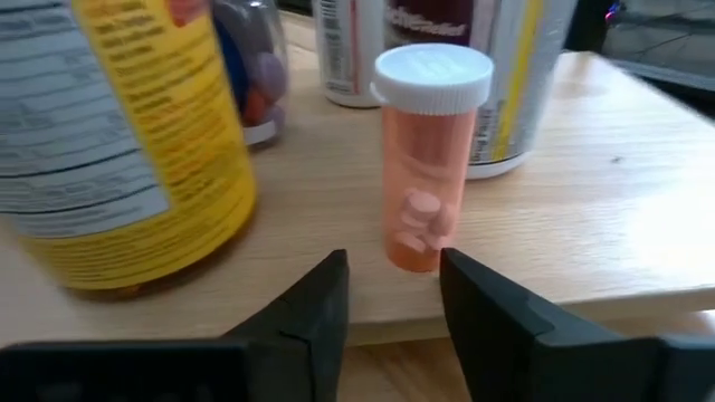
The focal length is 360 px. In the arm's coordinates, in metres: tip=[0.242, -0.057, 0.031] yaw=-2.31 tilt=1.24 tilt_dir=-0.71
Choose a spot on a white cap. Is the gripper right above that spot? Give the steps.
White cap: pixel (432, 76)
Where the gripper would land: (399, 262)
Error right in the picture ≈ 0.009 m
Error up in the picture ≈ 0.007 m
Picture right, in the arm's axes = (cos(yaw), sin(yaw)) = (cos(-2.31), sin(-2.31)) = (-0.674, -0.739)
Picture up, in the arm's axes = (-sin(yaw), cos(yaw)) = (0.739, -0.674)
Move = error right × picture right + error up × picture up = 0.009 × (-0.674, -0.739) + 0.007 × (0.739, -0.674) = (-0.001, -0.011) m
New position = tip + move = (0.242, -0.057) + (-0.001, -0.011) = (0.241, -0.068) m
Length of the move = √((-0.001)² + (-0.011)²) = 0.011 m
Lined up (within 0.02 m)? 0.011 < 0.02, so yes
